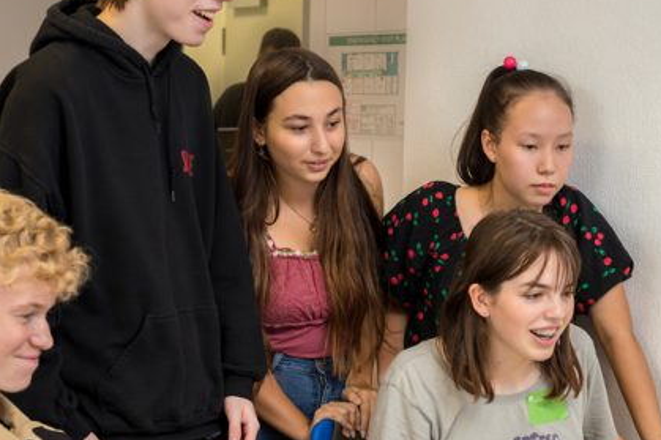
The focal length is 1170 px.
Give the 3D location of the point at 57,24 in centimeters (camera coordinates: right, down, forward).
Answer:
(-45, -32, 195)

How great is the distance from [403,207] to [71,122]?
897 millimetres

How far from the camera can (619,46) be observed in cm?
248

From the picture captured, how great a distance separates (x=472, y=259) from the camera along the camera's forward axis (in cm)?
210

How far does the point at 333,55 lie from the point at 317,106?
161 cm

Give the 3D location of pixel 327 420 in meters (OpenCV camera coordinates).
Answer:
(-0.01, 0.39, 2.26)

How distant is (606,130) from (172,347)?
3.60 ft

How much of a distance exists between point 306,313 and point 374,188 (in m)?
0.37

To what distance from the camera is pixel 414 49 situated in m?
2.87

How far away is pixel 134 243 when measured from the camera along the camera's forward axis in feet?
6.30

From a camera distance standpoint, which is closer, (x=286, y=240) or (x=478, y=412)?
(x=478, y=412)

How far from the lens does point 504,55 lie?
8.88 ft

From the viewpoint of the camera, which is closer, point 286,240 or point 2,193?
point 2,193

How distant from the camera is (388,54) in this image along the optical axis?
3.80 meters

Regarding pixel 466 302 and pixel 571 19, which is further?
pixel 571 19

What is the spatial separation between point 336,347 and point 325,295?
0.37 feet

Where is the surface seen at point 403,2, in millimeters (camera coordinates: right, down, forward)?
(233, -700, 3753)

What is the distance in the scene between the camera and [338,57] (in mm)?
3965

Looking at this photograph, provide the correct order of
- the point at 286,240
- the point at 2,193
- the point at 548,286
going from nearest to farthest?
1. the point at 2,193
2. the point at 548,286
3. the point at 286,240

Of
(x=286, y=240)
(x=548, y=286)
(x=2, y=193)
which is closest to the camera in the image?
(x=2, y=193)

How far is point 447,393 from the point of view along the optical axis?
2076 millimetres

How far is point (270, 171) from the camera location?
8.27 feet

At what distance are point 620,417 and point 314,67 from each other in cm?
100
